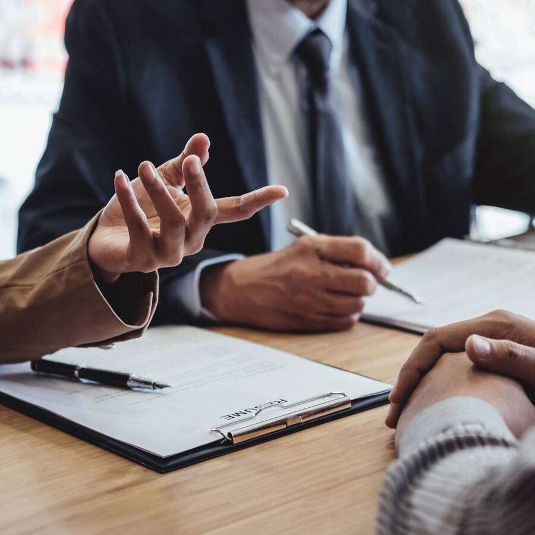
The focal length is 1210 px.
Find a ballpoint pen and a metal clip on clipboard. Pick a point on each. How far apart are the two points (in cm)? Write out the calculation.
Ballpoint pen: pixel (96, 375), depth ≈ 106.5 cm
Metal clip on clipboard: pixel (285, 418), depth ≈ 96.5 cm
Difference across the image ≈ 16.7 cm
Depth difference = 106.5 - 96.5 = 10.0 cm
Distance = √(difference across the image² + depth difference²) = √(16.7² + 10.0²) = 19.5 cm
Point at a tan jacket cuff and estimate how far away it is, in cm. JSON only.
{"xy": [117, 299], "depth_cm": 109.6}
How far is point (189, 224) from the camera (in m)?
1.011
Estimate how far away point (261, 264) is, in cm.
134.3
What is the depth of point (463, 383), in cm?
90.7
